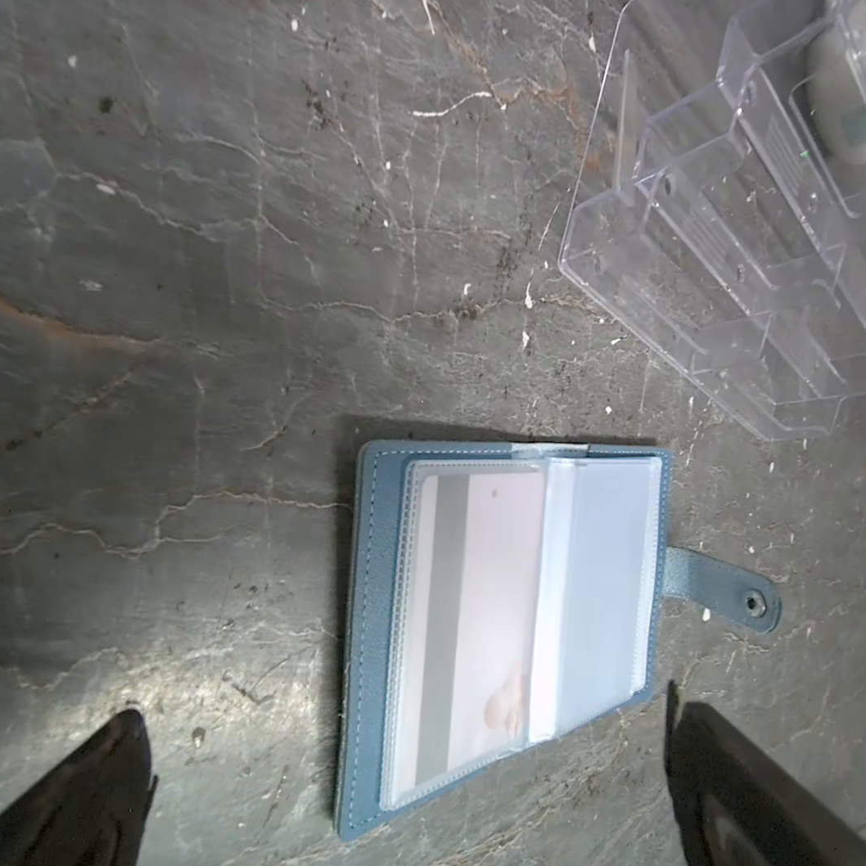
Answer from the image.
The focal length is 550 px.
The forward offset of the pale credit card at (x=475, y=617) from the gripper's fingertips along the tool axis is 6.7 centimeters.
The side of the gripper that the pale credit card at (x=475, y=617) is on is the right.
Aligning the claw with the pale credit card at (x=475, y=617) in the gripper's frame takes 2.0 centimeters to the right and 3.6 centimeters down.
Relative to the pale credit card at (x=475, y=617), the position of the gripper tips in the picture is lower.
